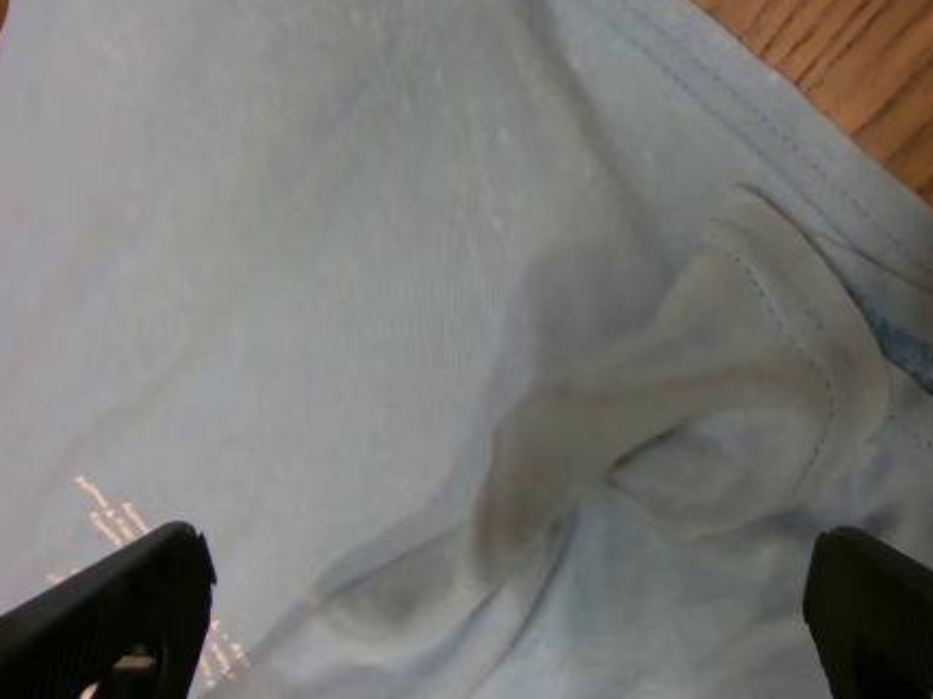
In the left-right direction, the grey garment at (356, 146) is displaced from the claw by 43 mm to the left.
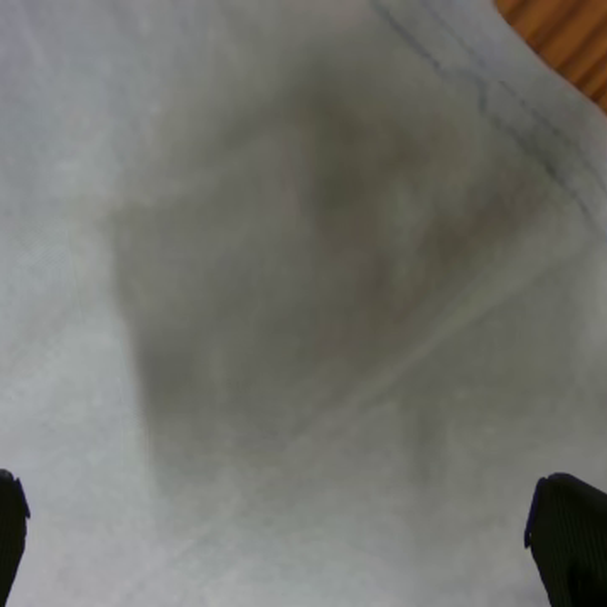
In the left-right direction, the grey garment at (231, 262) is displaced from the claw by 12 mm to the left.
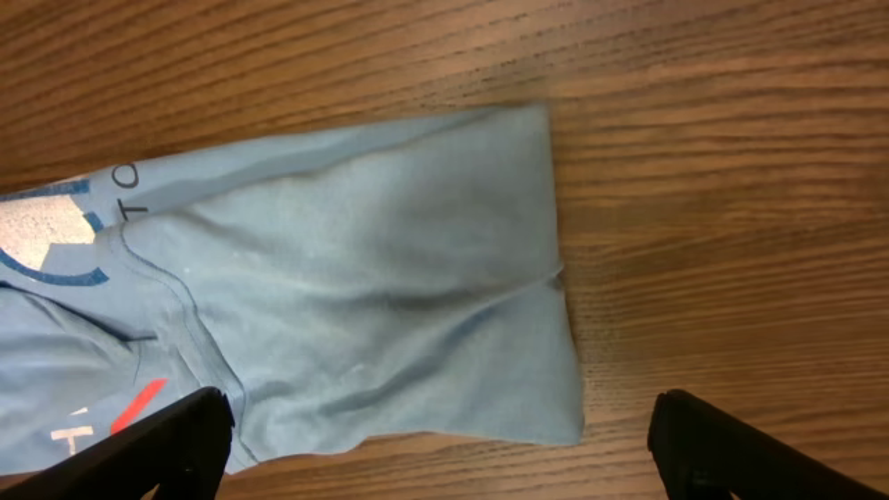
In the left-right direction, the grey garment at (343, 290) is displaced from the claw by 47 mm to the left.
